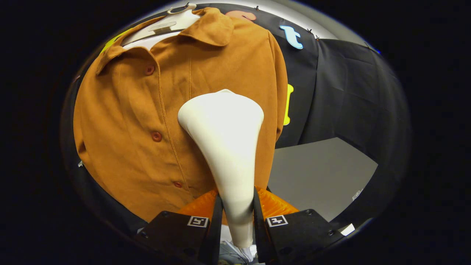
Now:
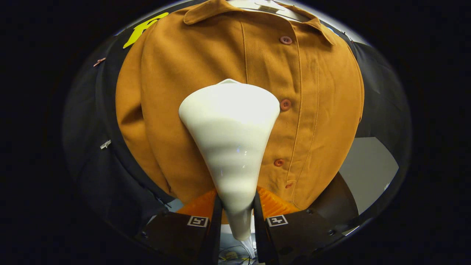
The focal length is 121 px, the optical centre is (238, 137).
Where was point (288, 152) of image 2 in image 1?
[175, 176]
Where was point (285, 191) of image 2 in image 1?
hidden
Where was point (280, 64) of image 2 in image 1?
[138, 103]
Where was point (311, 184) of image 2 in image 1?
hidden
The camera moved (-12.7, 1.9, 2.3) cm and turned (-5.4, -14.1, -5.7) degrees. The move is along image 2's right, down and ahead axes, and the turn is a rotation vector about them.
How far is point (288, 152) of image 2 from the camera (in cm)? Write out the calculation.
In image 1: (175, 176)
Lens distortion: too large to triangulate
Depth by eye ≈ 15.5 cm
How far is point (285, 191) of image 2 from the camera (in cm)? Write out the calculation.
In image 1: hidden, so can't triangulate
Depth by eye ≈ 20.1 cm
